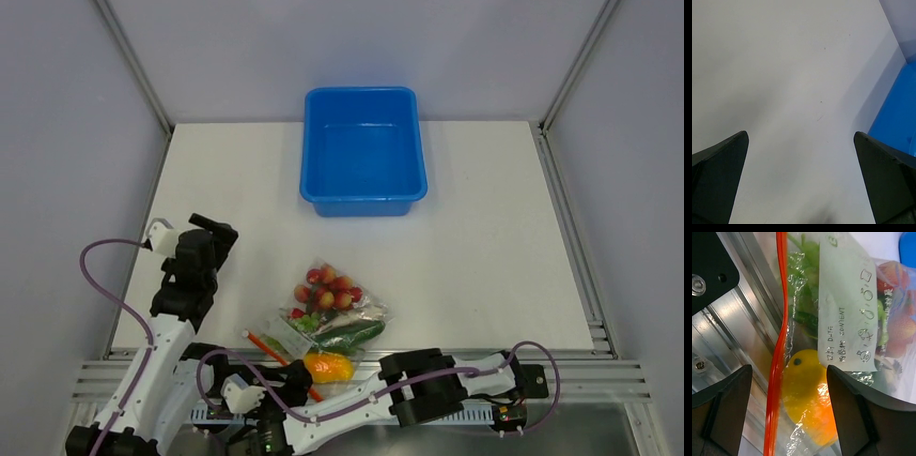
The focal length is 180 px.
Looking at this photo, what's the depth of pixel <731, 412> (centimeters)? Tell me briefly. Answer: That's 9.7 centimetres.
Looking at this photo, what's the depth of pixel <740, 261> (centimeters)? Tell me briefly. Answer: That's 14.8 centimetres.
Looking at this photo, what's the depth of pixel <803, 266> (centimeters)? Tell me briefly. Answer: That's 15.7 centimetres.
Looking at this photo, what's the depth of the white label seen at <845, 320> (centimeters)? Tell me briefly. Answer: That's 15.7 centimetres.
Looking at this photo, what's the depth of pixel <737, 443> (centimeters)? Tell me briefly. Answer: That's 10.9 centimetres.
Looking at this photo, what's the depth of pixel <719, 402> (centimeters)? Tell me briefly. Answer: That's 8.0 centimetres.
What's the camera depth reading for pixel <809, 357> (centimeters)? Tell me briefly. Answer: It's about 16.1 centimetres away.
